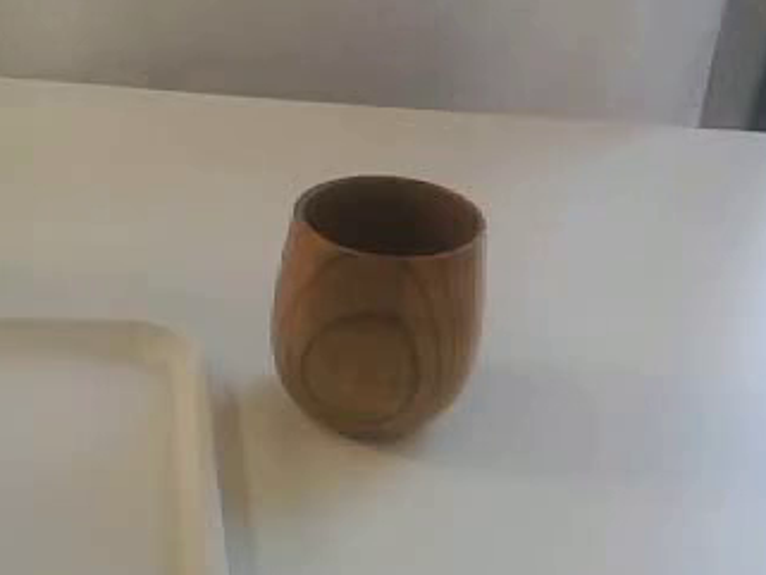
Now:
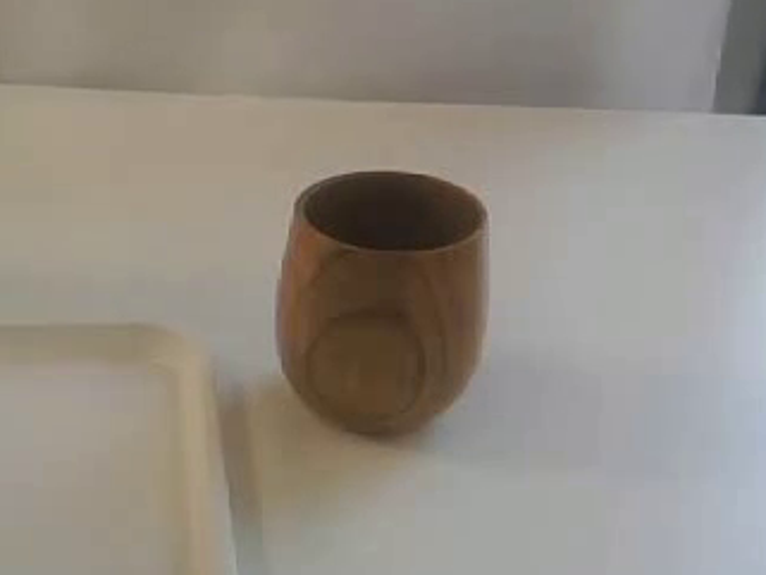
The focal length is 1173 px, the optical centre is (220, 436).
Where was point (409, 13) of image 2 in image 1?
[410, 18]
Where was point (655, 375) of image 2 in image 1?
[647, 387]
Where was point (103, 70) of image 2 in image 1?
[103, 66]
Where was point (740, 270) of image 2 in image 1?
[734, 285]
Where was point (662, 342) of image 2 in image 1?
[655, 354]
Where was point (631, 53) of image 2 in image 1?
[629, 66]
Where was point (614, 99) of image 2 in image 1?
[612, 110]
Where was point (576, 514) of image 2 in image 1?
[567, 522]
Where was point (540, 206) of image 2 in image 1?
[536, 215]
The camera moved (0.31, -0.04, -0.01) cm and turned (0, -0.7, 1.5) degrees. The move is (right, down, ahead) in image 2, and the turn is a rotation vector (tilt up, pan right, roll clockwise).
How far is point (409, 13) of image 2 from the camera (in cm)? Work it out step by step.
In image 1: (410, 18)
Lens distortion: small
Corrected for the turn = (410, 18) rotated by (0, 0.7, -1.5) degrees = (414, 12)
Disparity in x = 414 - 409 = 5 px, too small to triangulate
Depth by eye: about 73.4 cm
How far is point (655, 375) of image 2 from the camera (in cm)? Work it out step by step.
In image 1: (647, 387)
Lens distortion: small
Corrected for the turn = (647, 387) rotated by (0, 0.7, -1.5) degrees = (662, 375)
Disparity in x = 662 - 655 = 7 px, too small to triangulate
Depth by eye: about 49.1 cm
